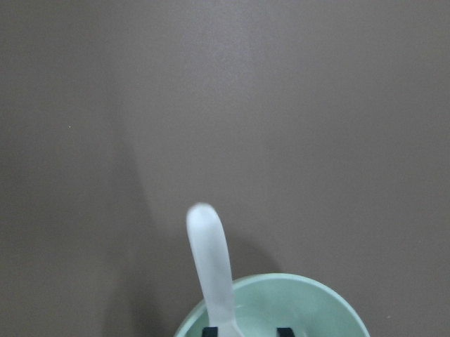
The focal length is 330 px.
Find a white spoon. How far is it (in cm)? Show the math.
Pixel: (205, 231)
Endpoints: (198, 275), (230, 267)
Size in pixels = √((230 − 198)² + (275 − 267)²) = 33 px
Actual size ≈ 2.3 cm
Depth = focal length × actual size ÷ size in pixels = 330 × 2.3 ÷ 33 = 23.0 cm
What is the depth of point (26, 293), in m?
0.206
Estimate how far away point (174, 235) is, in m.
0.233
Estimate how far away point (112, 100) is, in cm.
23.3
